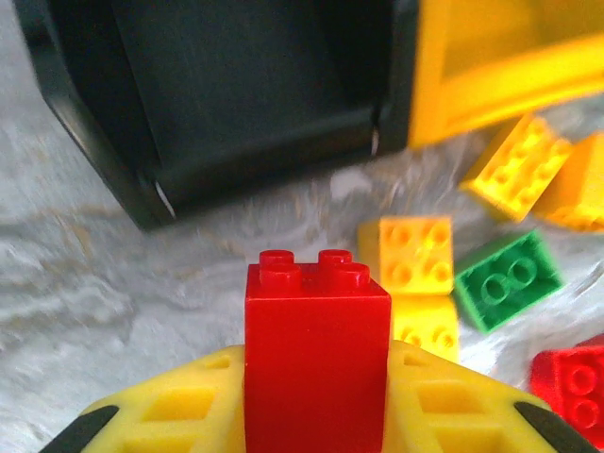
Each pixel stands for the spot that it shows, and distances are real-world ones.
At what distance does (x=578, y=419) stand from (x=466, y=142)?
150 millimetres

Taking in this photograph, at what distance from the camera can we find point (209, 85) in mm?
186

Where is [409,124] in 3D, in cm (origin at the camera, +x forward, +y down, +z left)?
(15.5, -4.3, -4.3)

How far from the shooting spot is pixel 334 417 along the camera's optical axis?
0.249ft

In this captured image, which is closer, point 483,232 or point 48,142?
point 48,142

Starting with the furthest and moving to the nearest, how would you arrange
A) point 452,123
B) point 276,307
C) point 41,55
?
1. point 452,123
2. point 41,55
3. point 276,307

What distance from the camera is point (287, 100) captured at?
19.0 cm

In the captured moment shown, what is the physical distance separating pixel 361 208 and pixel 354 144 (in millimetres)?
44

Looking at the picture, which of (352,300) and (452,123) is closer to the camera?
(352,300)

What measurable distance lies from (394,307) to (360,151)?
0.246 feet

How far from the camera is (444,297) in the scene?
0.592ft

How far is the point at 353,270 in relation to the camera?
80mm

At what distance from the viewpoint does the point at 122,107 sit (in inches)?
5.79

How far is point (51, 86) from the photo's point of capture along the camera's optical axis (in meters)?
0.10

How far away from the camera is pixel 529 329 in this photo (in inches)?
7.88

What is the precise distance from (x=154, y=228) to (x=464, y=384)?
0.13 metres

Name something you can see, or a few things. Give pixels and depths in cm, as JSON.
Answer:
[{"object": "black bin", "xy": [256, 160], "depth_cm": 14.8}, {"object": "red brick", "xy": [316, 344], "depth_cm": 7.4}]

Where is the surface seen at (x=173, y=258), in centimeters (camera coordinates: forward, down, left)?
(18.2, 1.5, 6.6)
